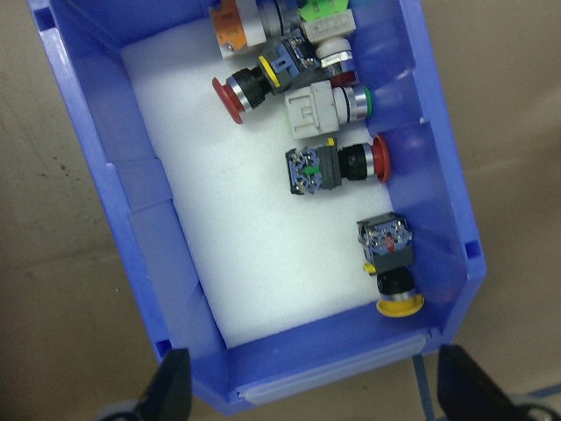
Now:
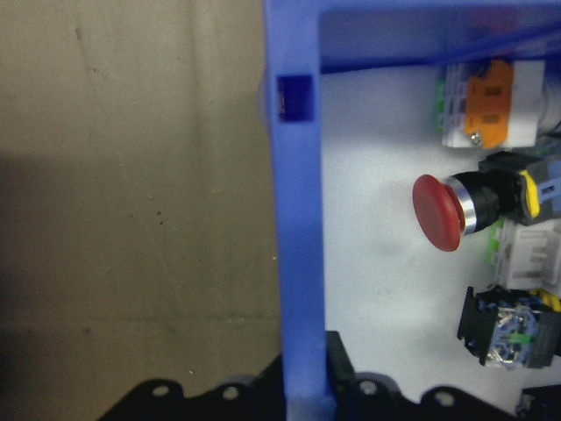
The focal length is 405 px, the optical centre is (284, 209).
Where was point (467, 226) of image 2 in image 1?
[243, 104]
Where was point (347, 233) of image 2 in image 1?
[198, 148]
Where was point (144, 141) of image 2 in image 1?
[41, 116]
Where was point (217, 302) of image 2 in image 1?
hidden
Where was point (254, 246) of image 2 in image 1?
hidden
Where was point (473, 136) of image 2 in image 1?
[229, 46]
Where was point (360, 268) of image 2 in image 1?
[215, 172]
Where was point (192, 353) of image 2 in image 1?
[114, 274]
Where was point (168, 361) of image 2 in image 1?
[97, 285]
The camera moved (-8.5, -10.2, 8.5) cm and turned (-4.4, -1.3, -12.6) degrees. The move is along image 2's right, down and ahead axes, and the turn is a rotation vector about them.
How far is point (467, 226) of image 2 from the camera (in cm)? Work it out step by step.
Match in image 1: (243, 104)
Lens distortion: small
With the camera's turn undone = (243, 104) rotated by (4.4, 1.3, 12.6) degrees = (279, 65)
Shift in x = 279 - 467 = -188 px
Pixels from centre = 279 - 284 = -5 px
Depth = (focal length · move right - pixels from centre · move ahead) / shift = (405 · (-8.5) - (-5) · 8.5) / (-188) = (-3442.5 - (-42.5)) / (-188) = -3400 / (-188) = 18.1 cm
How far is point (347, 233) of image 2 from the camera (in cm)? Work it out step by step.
Match in image 1: (198, 148)
Lens distortion: small
With the camera's turn undone = (198, 148) rotated by (4.4, 1.3, 12.6) degrees = (225, 100)
Shift in y = 100 - 233 = -133 px
Pixels from centre = 100 - 209 = -109 px
Depth = (focal length · move down - pixels from centre · move ahead) / shift = (405 · (-10.2) - (-109) · 8.5) / (-133) = (-4131 - (-926.5)) / (-133) = -3204.5 / (-133) = 24.1 cm
